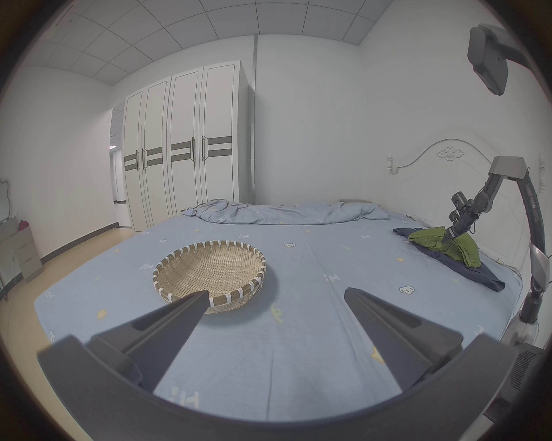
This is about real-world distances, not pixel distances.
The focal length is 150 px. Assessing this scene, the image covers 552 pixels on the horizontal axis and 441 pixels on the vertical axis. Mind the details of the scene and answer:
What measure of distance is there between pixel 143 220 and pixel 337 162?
99.84 inches

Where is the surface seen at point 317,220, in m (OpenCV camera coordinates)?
(0.249, 0.001, 0.895)

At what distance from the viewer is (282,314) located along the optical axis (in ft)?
0.94

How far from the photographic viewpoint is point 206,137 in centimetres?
121.3

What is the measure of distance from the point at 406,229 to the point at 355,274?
55.6 centimetres

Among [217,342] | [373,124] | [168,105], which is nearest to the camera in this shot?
[217,342]

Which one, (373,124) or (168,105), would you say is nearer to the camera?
(168,105)

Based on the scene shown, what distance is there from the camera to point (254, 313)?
0.942ft

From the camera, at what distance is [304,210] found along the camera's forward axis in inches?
38.98

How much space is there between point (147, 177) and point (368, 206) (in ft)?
7.15

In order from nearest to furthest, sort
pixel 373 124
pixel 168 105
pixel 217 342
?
pixel 217 342 < pixel 168 105 < pixel 373 124

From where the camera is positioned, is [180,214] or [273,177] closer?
[180,214]

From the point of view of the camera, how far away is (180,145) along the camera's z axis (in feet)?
4.01

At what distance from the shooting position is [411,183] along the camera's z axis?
38.66 inches

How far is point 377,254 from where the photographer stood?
51.5cm

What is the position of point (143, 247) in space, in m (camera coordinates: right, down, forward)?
(-0.612, 0.124, 0.538)

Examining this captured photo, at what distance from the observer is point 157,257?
47.4 cm

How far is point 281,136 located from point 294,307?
6.003 ft

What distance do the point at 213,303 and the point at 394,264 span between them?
22.56 inches

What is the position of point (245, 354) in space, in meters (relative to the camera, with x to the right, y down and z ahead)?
(-0.053, 0.227, 0.197)

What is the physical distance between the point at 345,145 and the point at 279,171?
919mm

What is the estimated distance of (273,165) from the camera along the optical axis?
5.827 feet
